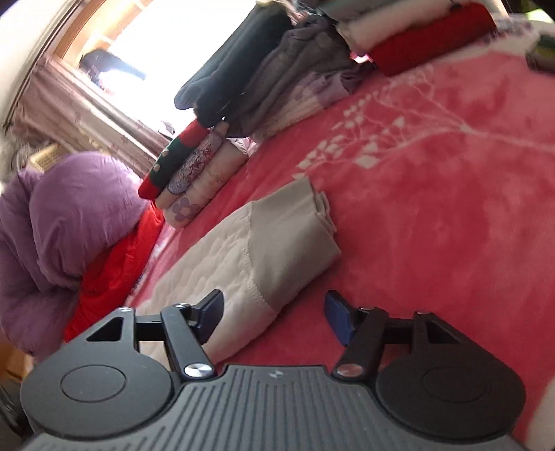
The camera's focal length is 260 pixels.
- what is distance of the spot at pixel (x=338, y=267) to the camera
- about 16.2 cm
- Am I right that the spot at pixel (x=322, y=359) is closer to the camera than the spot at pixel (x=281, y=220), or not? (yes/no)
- yes
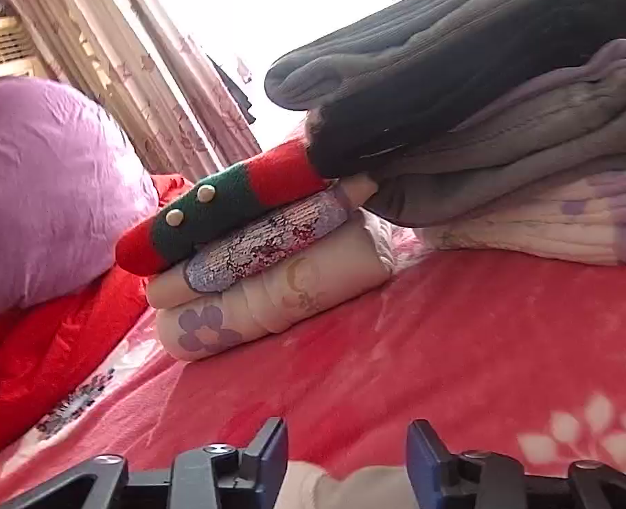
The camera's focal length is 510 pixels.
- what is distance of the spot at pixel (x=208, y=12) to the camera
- about 249.8 cm
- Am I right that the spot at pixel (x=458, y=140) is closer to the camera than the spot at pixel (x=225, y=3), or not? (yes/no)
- yes
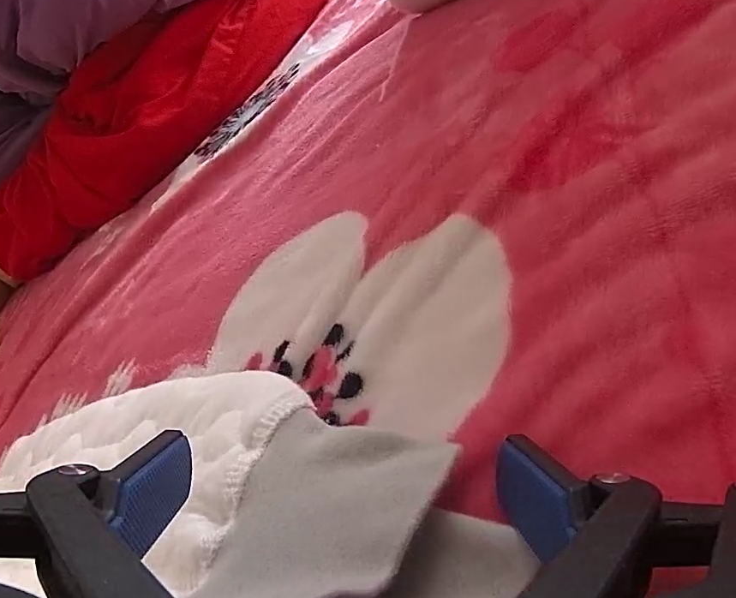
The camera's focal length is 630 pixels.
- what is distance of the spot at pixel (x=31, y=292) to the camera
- about 67.6 cm
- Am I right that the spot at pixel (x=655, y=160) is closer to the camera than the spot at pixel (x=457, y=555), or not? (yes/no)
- no
